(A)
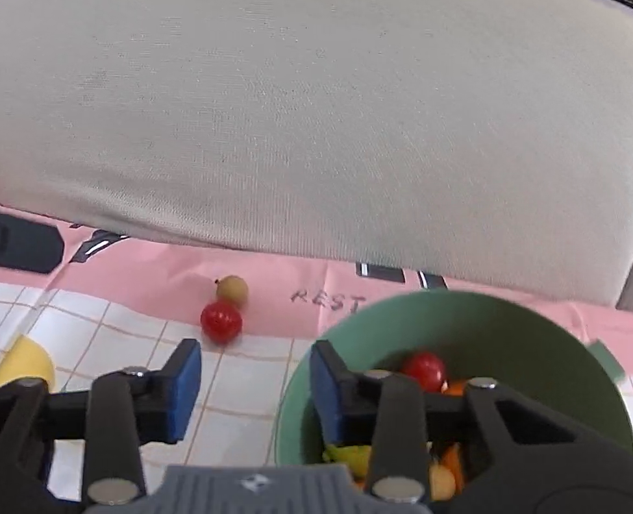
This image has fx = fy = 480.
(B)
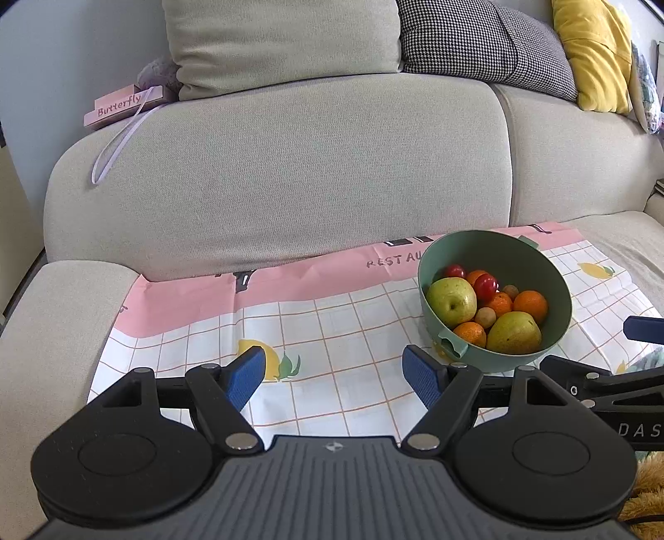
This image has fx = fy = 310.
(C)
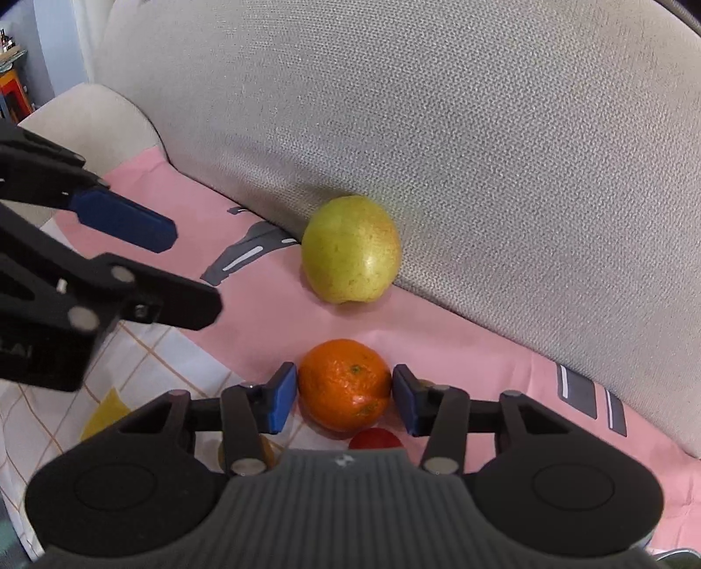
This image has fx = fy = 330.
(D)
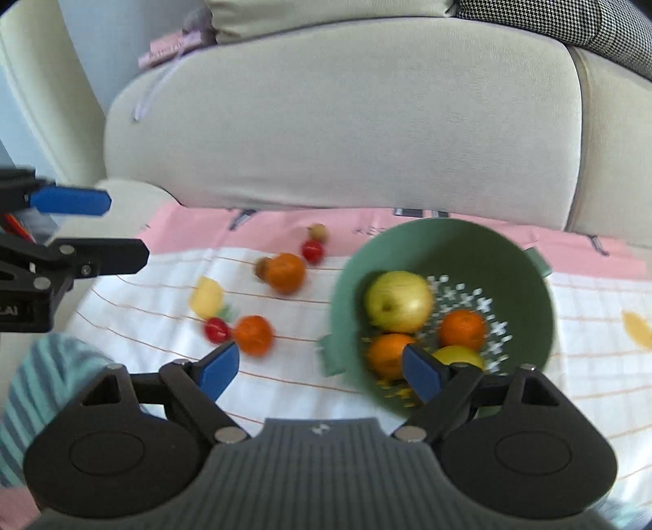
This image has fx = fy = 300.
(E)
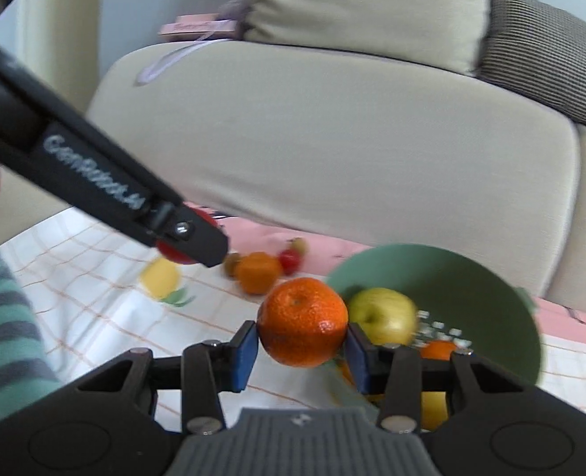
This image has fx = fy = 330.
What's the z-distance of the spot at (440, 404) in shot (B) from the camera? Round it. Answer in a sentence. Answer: It's about 7 cm away.
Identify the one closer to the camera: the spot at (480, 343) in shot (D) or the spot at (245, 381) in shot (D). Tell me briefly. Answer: The spot at (480, 343) in shot (D), I think.
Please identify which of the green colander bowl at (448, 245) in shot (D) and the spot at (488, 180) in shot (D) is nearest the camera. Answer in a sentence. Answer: That's the green colander bowl at (448, 245) in shot (D).
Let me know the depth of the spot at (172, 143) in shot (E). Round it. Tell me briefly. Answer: Depth: 55 cm.
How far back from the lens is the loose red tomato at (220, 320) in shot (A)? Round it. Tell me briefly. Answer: Looks like 34 cm.
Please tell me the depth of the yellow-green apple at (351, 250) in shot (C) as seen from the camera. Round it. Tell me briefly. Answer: Estimated at 19 cm.
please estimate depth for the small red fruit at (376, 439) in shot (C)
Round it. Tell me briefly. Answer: About 13 cm.
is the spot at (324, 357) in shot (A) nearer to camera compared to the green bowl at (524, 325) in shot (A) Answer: yes
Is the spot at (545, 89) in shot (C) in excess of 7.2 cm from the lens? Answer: yes
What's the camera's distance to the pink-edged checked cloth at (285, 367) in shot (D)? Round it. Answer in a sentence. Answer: I'd say 31 cm.
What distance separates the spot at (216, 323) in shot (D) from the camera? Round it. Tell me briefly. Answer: Estimated at 33 cm.
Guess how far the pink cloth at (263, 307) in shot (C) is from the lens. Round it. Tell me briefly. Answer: 20 cm.
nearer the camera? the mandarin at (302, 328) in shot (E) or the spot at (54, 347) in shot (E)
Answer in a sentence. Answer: It looks like the mandarin at (302, 328) in shot (E) is nearer.
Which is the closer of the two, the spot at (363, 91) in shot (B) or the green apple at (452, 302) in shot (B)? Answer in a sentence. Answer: The green apple at (452, 302) in shot (B) is closer.
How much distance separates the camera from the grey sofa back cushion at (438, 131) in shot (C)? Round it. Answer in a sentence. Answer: The grey sofa back cushion at (438, 131) in shot (C) sits about 17 cm away.
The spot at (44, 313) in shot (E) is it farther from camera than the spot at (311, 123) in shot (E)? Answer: no
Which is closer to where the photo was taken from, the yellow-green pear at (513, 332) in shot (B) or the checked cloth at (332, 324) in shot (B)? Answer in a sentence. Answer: The yellow-green pear is closer.
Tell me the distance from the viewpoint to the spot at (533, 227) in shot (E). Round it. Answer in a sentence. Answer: Its depth is about 40 cm.
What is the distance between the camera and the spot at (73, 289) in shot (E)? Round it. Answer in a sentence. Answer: It's roughly 33 cm from the lens.
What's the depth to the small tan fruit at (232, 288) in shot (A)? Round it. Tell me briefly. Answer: Estimated at 37 cm.
